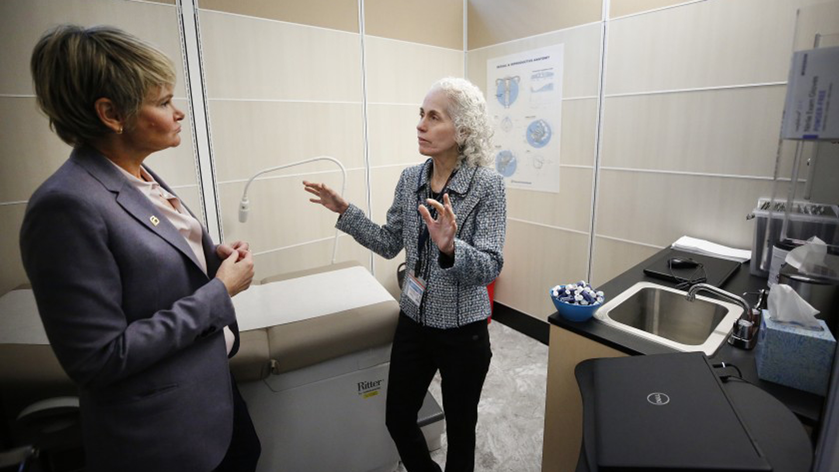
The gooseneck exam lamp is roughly 0.45 metres across.
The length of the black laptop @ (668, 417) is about 0.36 metres.
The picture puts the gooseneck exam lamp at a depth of 2.26 metres.
